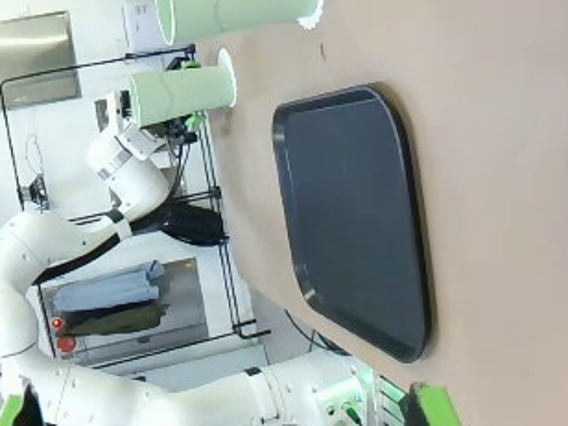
The distance between the lens and the point at (207, 176) is 14.8 ft.
The distance between the lens and the point at (266, 415) is 3.6 ft.
The distance between the lens and the point at (565, 203) is 1.3 ft.
The distance between the lens and the point at (126, 345) is 14.5 ft.
The distance between the lens and the point at (30, 150) is 13.6 ft.
The distance between the lens and the point at (94, 67) is 14.0 ft.
The range from the camera to the point at (58, 52) is 13.7 ft.
The point at (565, 203) and the point at (30, 150) sit about 13.7 ft from each other.
